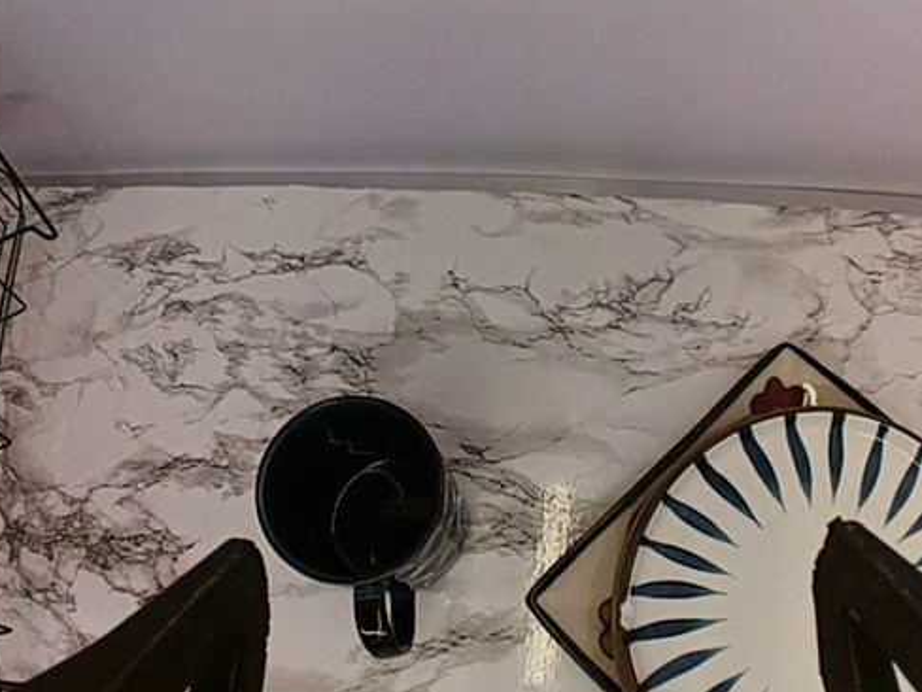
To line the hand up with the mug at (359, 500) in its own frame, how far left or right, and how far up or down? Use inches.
3.7 in left / 7.3 in down.
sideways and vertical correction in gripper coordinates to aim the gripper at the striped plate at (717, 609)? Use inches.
3.5 in right / 7.3 in down.
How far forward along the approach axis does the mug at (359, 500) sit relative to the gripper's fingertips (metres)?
About 0.182 m.
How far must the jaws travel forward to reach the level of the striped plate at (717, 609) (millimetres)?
About 107 mm.
